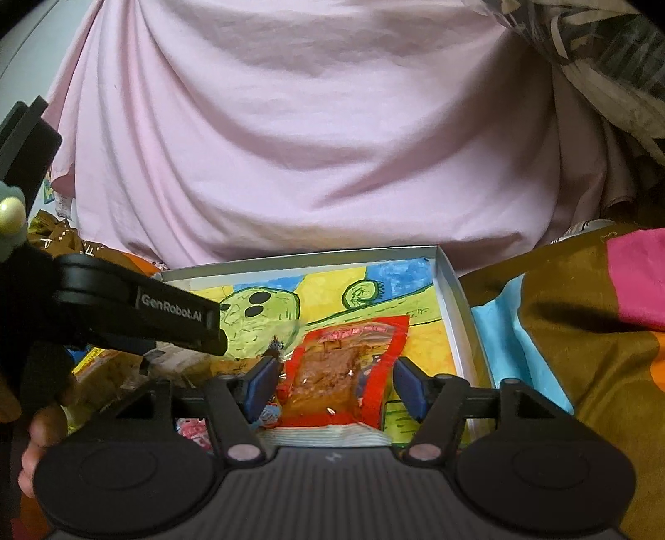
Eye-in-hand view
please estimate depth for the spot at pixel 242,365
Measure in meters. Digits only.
0.216
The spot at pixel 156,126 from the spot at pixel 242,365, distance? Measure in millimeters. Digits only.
387
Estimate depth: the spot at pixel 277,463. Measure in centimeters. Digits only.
5.3
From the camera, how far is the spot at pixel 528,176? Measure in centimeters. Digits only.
28.2
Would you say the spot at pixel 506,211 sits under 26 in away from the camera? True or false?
true
